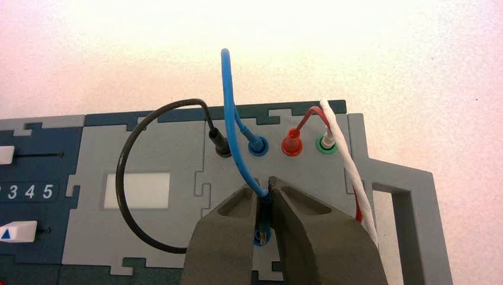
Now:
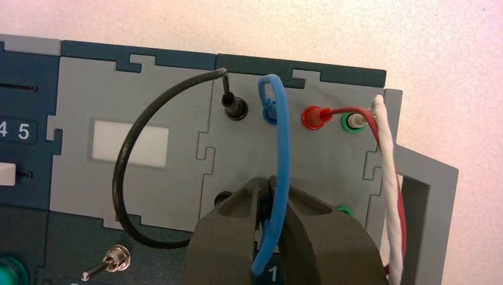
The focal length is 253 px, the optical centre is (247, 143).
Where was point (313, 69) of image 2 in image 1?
[285, 107]
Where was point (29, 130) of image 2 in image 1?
[53, 189]
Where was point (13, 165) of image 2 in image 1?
[35, 222]
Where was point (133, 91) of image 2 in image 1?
[140, 146]
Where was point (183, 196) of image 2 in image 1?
[184, 233]
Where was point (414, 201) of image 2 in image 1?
[404, 212]
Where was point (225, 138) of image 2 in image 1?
[218, 174]
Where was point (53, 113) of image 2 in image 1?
[74, 173]
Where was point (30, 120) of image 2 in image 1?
[54, 181]
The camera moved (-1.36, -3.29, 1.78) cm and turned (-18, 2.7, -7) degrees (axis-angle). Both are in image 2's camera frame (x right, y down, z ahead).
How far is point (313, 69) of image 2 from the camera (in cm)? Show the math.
In image 1: (285, 107)
Lens distortion: small
Corrected for the turn = (285, 107) rotated by (18, -2.7, 7) degrees = (286, 25)
Shift in y = 25 − 69 = -44 px
Pixels from centre = 25 − 143 = -118 px
Depth = (focal length × move down − pixels from centre × move ahead) / shift = (253 × (-3.29) − (-118) × 1.78) / (-44) = (-832.37 − (-210.04)) / (-44) = -622.33 / (-44) = 14.1 cm
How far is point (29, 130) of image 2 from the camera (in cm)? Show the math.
In image 1: (53, 189)
Lens distortion: small
Corrected for the turn = (53, 189) rotated by (18, -2.7, 7) degrees = (32, 83)
Shift in y = 83 − 130 = -47 px
Pixels from centre = 83 − 143 = -60 px
Depth = (focal length × move down − pixels from centre × move ahead) / shift = (253 × (-3.29) − (-60) × 1.78) / (-47) = (-832.37 − (-106.8)) / (-47) = -725.57 / (-47) = 15.4 cm
